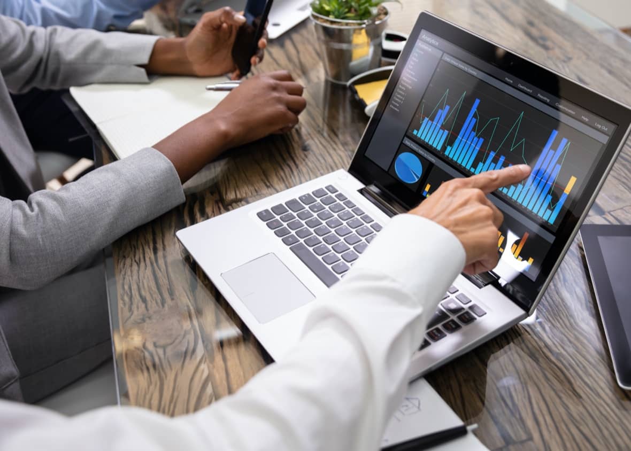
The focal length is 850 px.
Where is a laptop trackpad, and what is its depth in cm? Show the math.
Pixel: (267, 287)
Edges: (224, 272), (309, 301)
Size in the image = sqrt((309 - 224)^2 + (301 - 272)^2) = 90 px
Physical size: about 10.3 cm
Distance from the camera = focal length * physical size / size in the image = 850 * 10.3 / 90 = 97.3 cm
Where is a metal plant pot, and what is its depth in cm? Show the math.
Pixel: (348, 45)
Edges: (318, 45), (381, 45)
Size in the image = 381 - 318 = 63 px
Physical size: about 9.5 cm
Distance from the camera = focal length * physical size / size in the image = 850 * 9.5 / 63 = 128.2 cm
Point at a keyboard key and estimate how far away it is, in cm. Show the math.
Pixel: (314, 264)
Edges: (293, 245), (334, 282)
Size in the image = sqrt((334 - 293)^2 + (282 - 245)^2) = 55 px
Physical size: about 6.5 cm
Distance from the camera = focal length * physical size / size in the image = 850 * 6.5 / 55 = 100.5 cm
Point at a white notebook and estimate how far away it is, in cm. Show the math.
Pixel: (146, 109)
Edges: (90, 118), (226, 94)
Size in the image = sqrt((226 - 90)^2 + (118 - 94)^2) = 138 px
Physical size: about 20.9 cm
Distance from the camera = focal length * physical size / size in the image = 850 * 20.9 / 138 = 128.7 cm
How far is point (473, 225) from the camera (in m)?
0.878
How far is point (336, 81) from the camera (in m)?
1.356
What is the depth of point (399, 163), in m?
1.067
